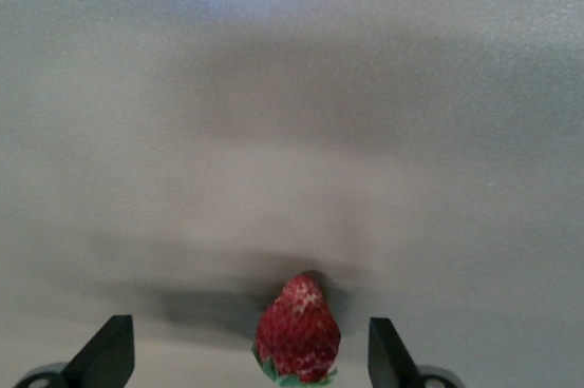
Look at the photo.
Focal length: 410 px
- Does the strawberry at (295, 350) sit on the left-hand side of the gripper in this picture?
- No
